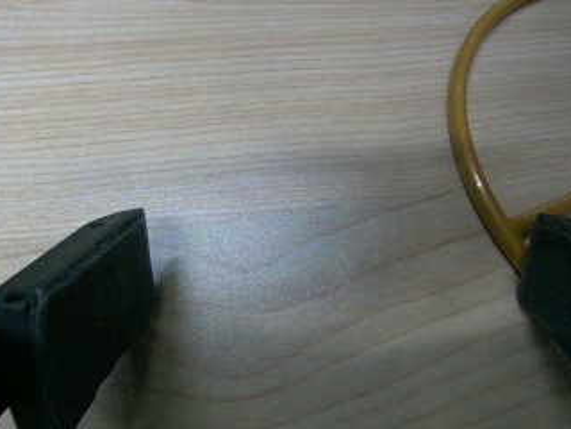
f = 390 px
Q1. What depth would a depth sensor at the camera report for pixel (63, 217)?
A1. 11.2 cm.

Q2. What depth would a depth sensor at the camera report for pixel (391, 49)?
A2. 13.5 cm.

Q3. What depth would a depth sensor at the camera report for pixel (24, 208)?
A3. 11.3 cm.

